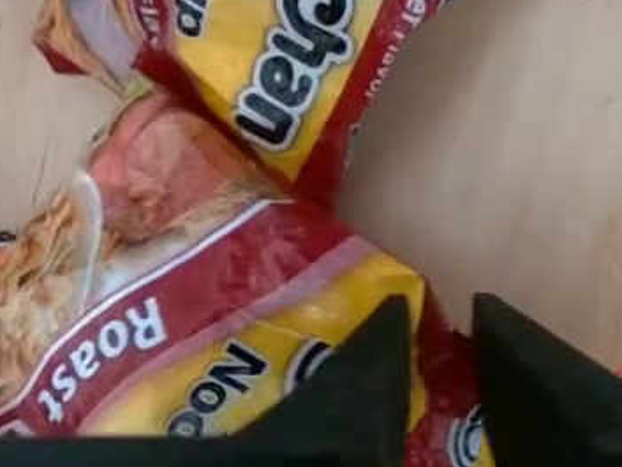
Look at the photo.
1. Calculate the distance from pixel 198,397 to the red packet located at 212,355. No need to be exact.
~7mm
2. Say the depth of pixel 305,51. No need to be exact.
~108mm
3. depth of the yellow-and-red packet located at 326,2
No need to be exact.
~105mm
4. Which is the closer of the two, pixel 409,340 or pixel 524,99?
Pixel 409,340
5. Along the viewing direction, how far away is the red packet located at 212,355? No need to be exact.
~100mm
